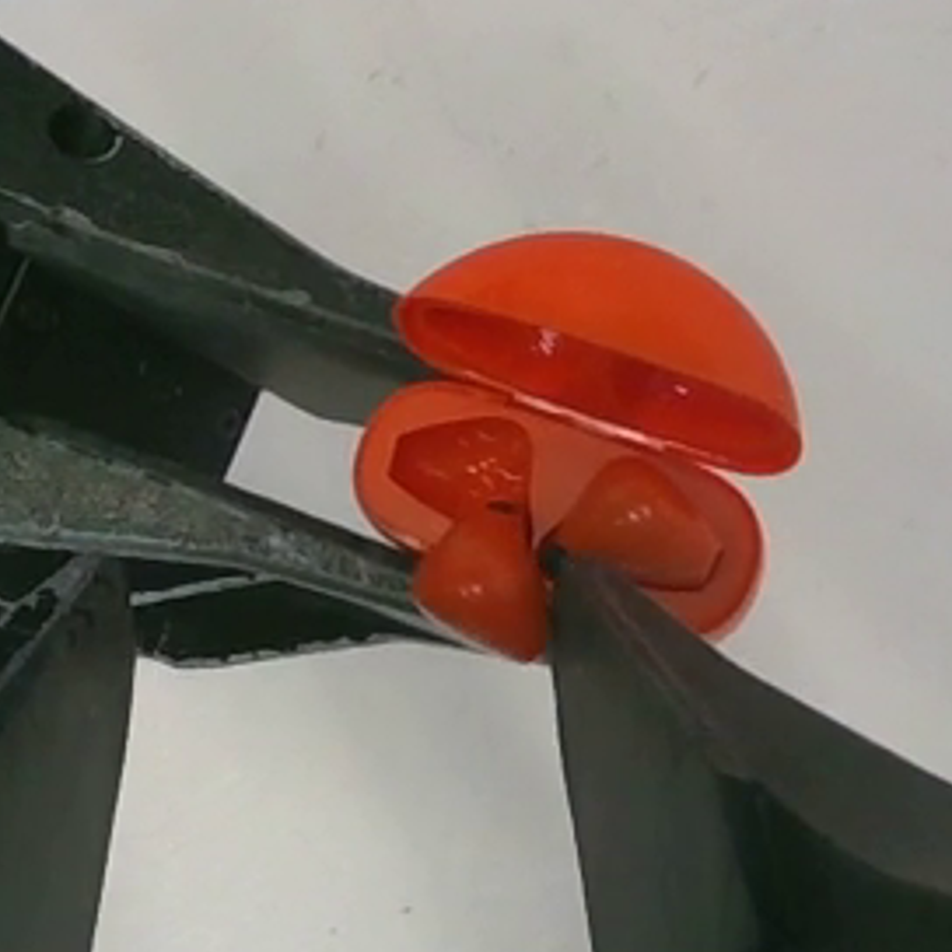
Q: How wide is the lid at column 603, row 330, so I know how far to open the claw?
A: 20 millimetres
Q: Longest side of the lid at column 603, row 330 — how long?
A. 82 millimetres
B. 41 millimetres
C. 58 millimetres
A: B. 41 millimetres
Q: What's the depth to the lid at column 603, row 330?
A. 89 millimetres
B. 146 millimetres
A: B. 146 millimetres
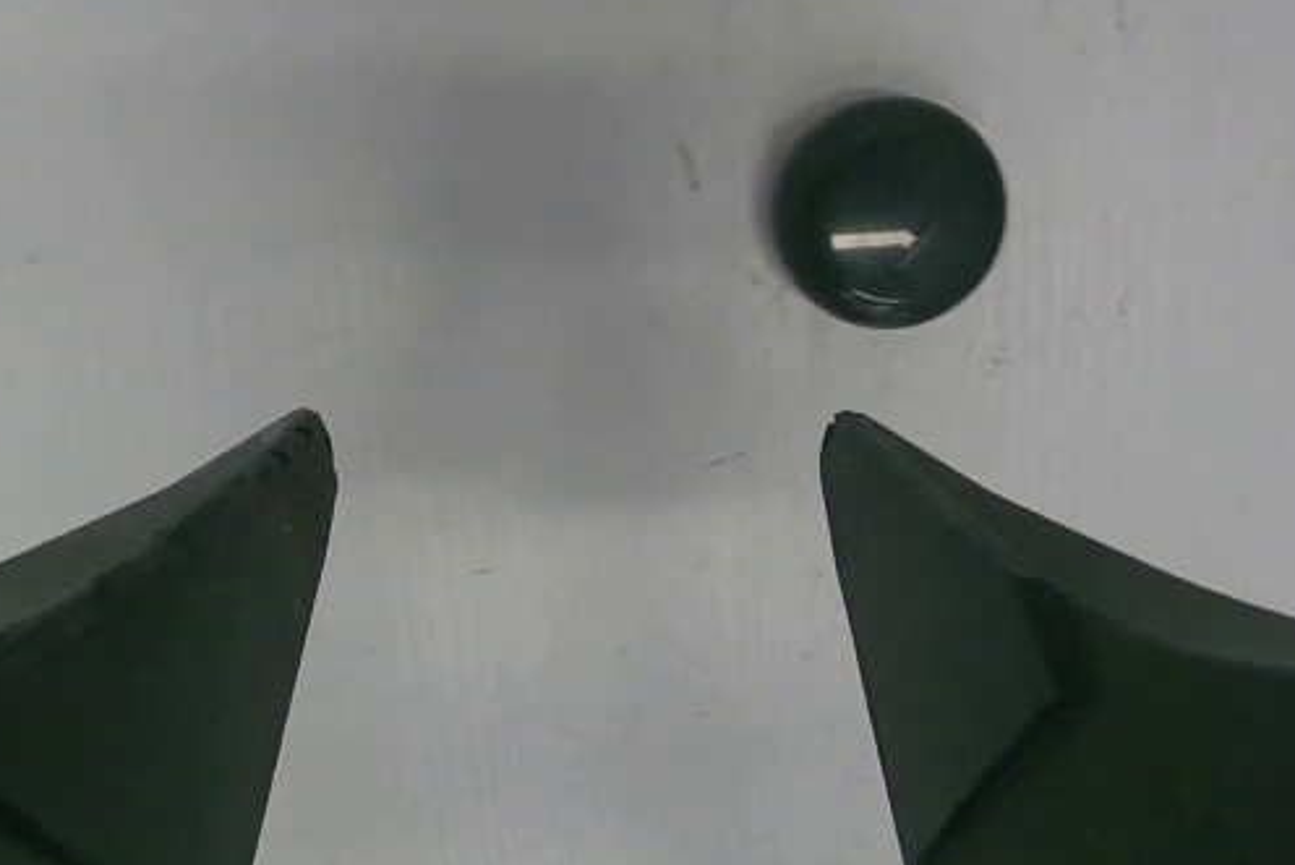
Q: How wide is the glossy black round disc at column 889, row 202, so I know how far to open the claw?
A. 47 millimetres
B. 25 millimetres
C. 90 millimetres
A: A. 47 millimetres
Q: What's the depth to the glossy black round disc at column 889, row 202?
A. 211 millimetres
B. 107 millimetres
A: A. 211 millimetres
